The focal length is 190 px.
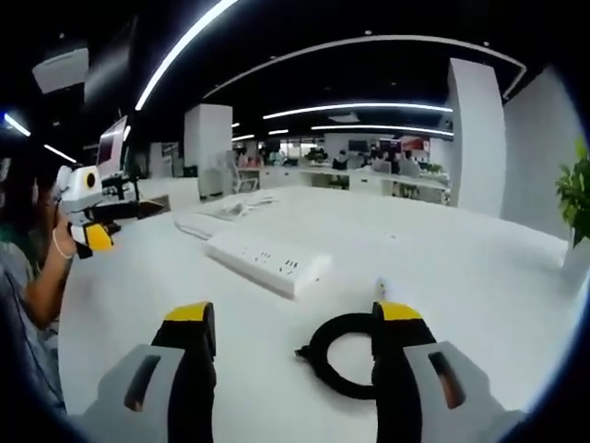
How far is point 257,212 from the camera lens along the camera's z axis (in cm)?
59.4

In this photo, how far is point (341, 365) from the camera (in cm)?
12.9

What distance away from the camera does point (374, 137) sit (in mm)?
4395

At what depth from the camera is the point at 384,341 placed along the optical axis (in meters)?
0.067

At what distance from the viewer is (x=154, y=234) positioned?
41.9 cm

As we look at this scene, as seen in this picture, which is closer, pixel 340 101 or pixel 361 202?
pixel 361 202

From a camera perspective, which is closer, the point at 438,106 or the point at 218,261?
the point at 218,261

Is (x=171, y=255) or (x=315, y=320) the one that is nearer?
(x=315, y=320)

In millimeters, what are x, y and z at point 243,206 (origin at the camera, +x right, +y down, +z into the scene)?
(-149, -44, 569)

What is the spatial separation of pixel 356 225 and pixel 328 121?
5010mm

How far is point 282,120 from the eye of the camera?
16.023 feet

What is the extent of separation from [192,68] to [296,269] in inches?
159.93

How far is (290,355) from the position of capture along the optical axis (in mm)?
143

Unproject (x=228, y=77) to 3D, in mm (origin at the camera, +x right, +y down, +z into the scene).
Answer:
(-1321, -2875, 2988)

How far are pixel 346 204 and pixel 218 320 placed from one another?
24.66 inches

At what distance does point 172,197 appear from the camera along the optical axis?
73.10 inches

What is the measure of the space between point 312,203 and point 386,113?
4839 millimetres
